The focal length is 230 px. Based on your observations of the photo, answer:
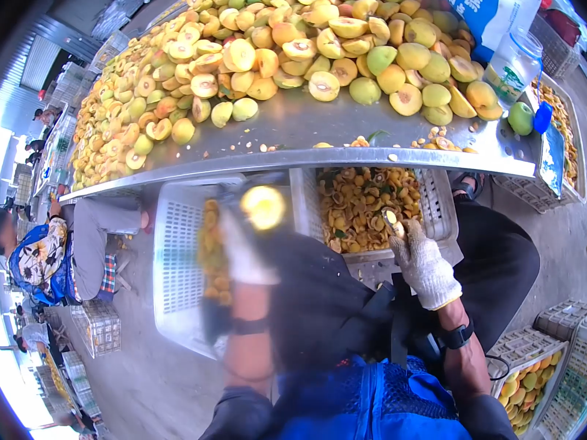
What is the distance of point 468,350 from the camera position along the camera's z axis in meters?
0.220

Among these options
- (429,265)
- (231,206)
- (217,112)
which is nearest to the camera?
(231,206)

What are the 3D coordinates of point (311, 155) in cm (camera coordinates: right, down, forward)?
(2.6, -9.5, 32.2)

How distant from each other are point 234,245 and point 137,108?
0.510 meters

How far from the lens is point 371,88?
0.339 meters

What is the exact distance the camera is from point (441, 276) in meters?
0.269

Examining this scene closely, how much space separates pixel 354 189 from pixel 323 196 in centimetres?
10.0

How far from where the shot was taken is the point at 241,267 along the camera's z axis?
0.857ft

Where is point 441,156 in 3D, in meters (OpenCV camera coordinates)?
(0.217, -0.096, 0.271)

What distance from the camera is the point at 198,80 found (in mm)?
390

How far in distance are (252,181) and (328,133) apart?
0.186m

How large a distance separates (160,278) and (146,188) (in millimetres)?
720

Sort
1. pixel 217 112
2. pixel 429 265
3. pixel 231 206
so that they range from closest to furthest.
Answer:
1. pixel 231 206
2. pixel 429 265
3. pixel 217 112

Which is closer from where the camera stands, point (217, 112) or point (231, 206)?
point (231, 206)

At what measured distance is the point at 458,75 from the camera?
264mm

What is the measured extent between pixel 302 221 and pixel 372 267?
328 mm

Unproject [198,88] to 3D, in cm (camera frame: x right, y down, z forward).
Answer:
(-21.0, -28.5, 40.0)

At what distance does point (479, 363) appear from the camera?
20.6cm

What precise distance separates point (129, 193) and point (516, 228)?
5.202 feet

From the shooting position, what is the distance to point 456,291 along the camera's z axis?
10.11 inches

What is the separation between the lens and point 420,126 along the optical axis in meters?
0.330
